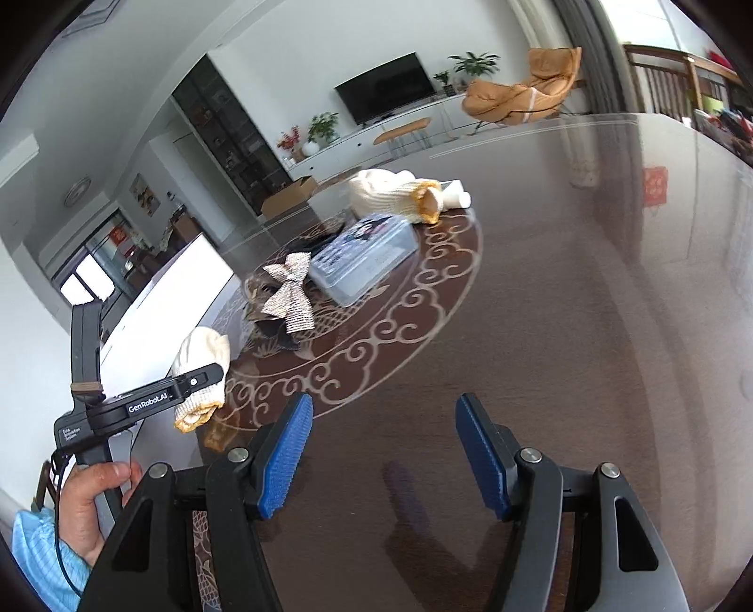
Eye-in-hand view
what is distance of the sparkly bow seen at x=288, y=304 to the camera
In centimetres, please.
22.0
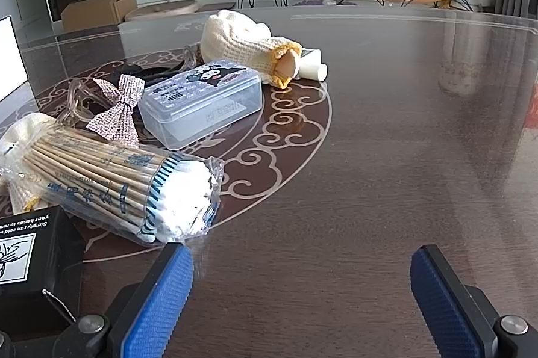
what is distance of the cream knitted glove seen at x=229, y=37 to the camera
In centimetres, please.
31.9
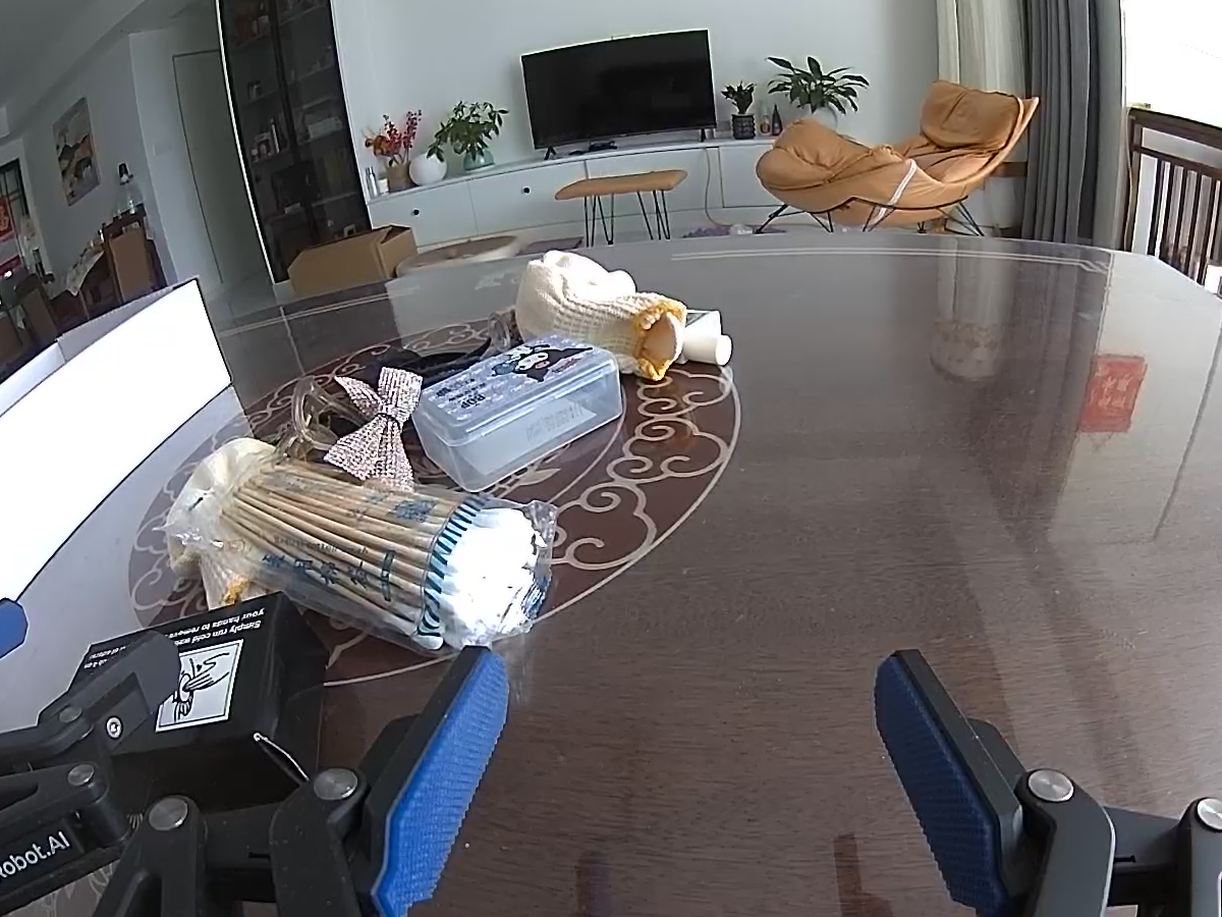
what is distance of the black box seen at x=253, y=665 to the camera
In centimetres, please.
14.8
